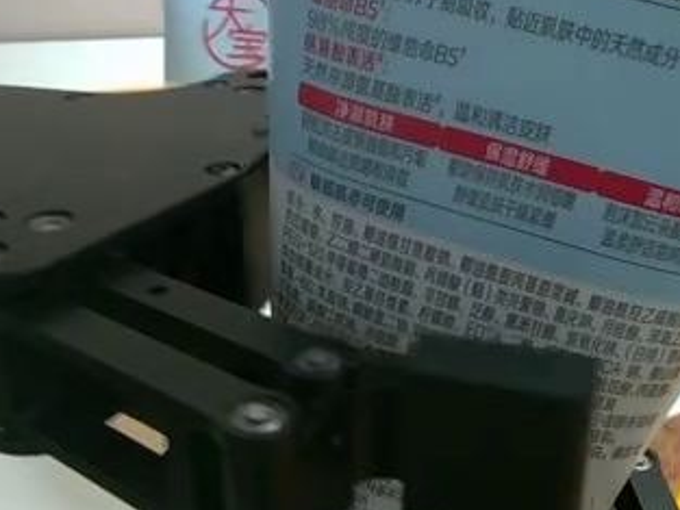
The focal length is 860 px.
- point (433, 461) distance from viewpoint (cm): 9.5
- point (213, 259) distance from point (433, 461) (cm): 4.5
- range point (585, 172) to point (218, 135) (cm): 7.0
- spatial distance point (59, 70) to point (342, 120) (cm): 65.8
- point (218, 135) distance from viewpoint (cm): 13.7
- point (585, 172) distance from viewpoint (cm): 8.4
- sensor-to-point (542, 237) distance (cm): 8.9
